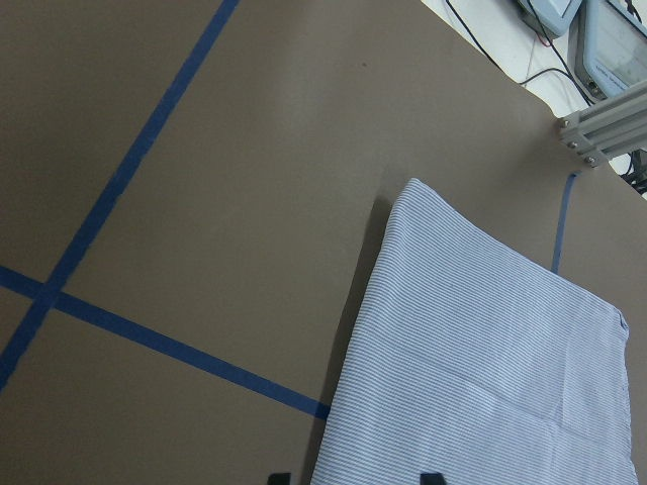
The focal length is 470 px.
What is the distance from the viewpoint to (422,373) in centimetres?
36.2

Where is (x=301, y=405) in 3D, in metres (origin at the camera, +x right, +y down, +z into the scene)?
(-0.015, 0.108, 0.317)

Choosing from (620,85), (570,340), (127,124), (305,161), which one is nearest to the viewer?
(127,124)

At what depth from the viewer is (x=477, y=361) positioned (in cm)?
39.6

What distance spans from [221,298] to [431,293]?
0.582 ft

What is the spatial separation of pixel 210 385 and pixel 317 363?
77 millimetres

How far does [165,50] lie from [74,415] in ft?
0.79

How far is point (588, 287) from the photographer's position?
0.51 m

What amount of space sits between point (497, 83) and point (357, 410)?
0.38 meters

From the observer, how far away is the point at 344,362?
13.08 inches

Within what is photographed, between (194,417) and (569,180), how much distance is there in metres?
0.47

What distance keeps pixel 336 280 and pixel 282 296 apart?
4.6cm

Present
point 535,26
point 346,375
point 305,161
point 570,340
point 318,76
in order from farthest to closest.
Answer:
point 535,26 > point 570,340 > point 318,76 > point 305,161 > point 346,375

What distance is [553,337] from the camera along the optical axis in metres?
0.46

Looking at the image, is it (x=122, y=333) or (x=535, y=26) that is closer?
(x=122, y=333)

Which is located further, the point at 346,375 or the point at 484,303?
the point at 484,303

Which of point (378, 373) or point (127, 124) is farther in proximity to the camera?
point (378, 373)

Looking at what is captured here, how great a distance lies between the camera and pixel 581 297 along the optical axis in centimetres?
48.8

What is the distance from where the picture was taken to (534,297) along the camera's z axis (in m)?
0.46

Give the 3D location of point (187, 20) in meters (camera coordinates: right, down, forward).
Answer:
(-0.098, -0.162, 0.338)

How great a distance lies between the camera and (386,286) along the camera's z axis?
36.7 cm

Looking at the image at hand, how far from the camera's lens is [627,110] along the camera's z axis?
1.553 feet

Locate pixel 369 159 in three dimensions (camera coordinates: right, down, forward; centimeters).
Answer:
(3.8, -7.2, 39.4)
